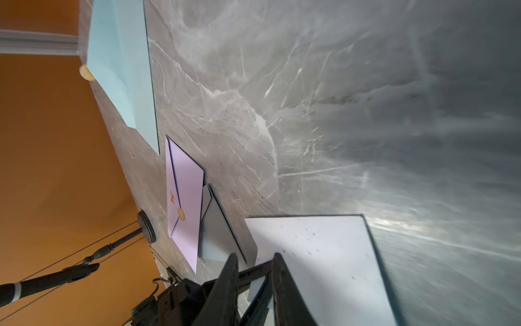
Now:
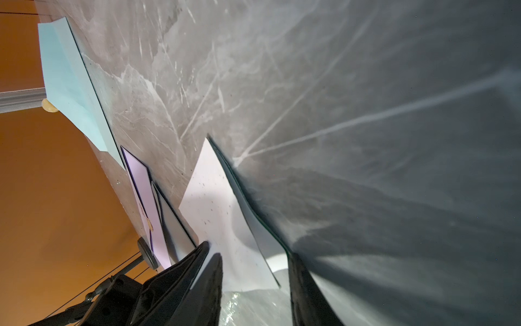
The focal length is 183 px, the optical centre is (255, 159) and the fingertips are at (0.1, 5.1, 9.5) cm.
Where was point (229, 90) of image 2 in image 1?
[380, 178]
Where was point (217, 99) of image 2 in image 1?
[359, 176]
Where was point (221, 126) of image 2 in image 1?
[351, 194]
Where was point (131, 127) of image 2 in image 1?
[200, 132]
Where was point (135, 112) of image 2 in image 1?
[217, 125]
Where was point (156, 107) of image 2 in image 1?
[257, 139]
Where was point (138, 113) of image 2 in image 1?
[223, 129]
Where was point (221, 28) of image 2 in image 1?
[400, 139]
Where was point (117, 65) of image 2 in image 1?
[214, 81]
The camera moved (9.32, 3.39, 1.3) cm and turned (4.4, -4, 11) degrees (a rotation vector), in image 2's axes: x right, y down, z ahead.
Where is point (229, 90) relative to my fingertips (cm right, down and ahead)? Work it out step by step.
In image 1: (380, 178)
Lens distortion: small
Corrected for the turn = (380, 178) rotated by (-4.4, 4, -11) degrees = (403, 167)
Shift in x = 403 - 229 = 174 px
Pixels from centre = 403 - 255 = 148 px
Depth = (focal length * move right - pixels from centre * move ahead) / shift = (183 * 9.32 - 148 * 1.3) / 174 = (1705.56 - 192.4) / 174 = 1513.16 / 174 = 8.7 cm
Right of the camera ~ -1.2 cm
Down from the camera ~ -3.0 cm
Offset = (right, down, depth) - fingertips = (-1.2, -3.0, 8.7) - (0.1, 5.1, 9.5) = (-1.3, -8.1, -0.8) cm
Would closing now pinch that exact spot? no
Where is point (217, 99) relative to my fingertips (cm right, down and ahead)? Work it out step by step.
In image 1: (359, 176)
Lens distortion: small
Corrected for the turn = (359, 176) rotated by (-4.4, 4, -11) degrees = (380, 169)
Shift in x = 380 - 217 = 163 px
Pixels from centre = 380 - 255 = 125 px
Depth = (focal length * move right - pixels from centre * move ahead) / shift = (183 * 9.32 - 125 * 1.3) / 163 = (1705.56 - 162.5) / 163 = 1543.06 / 163 = 9.5 cm
Right of the camera ~ -1.9 cm
Down from the camera ~ -2.9 cm
Offset = (right, down, depth) - fingertips = (-1.9, -2.9, 9.5) - (0.1, 5.1, 9.5) = (-2.0, -8.0, 0.0) cm
Would closing now pinch that exact spot? no
